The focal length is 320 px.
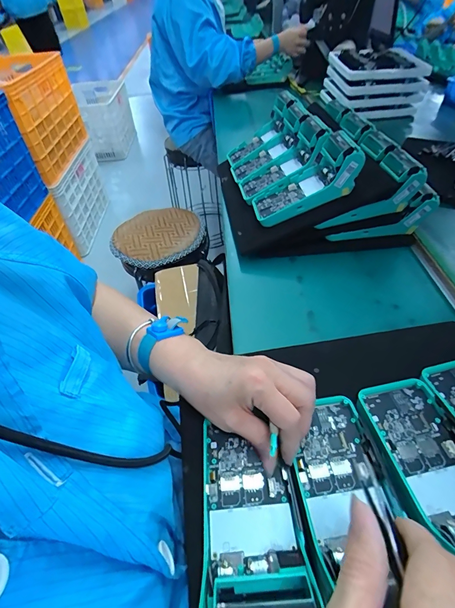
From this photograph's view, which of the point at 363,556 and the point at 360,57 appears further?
the point at 360,57

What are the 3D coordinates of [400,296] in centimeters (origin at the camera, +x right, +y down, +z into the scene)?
(24.6, -1.1, 46.0)

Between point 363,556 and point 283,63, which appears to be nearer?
point 363,556

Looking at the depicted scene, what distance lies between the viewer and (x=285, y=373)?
296 mm

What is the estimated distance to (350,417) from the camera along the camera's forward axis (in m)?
0.320

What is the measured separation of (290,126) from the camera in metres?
0.585

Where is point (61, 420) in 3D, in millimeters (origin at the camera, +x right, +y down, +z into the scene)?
(-96, 68, 189)

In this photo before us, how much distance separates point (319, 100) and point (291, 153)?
54.9cm

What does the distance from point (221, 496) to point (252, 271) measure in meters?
0.323

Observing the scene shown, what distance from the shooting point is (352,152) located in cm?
44.1

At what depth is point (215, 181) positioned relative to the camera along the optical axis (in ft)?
4.958

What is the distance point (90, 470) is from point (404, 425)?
281mm

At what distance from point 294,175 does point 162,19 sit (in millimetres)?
948

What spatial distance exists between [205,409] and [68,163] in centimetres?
169.5

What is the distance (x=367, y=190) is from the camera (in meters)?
0.501

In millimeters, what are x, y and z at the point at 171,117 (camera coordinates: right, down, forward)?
(-220, -729, 1266)

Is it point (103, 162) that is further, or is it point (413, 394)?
point (103, 162)

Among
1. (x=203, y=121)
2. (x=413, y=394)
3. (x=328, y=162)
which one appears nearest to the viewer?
(x=413, y=394)

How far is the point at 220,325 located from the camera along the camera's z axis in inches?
21.64

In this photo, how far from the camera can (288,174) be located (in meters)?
0.562

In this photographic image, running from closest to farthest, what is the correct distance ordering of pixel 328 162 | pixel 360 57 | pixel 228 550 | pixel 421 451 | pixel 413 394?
pixel 228 550 < pixel 421 451 < pixel 413 394 < pixel 328 162 < pixel 360 57

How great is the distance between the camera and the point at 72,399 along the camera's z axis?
0.198 meters

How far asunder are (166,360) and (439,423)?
27.2cm
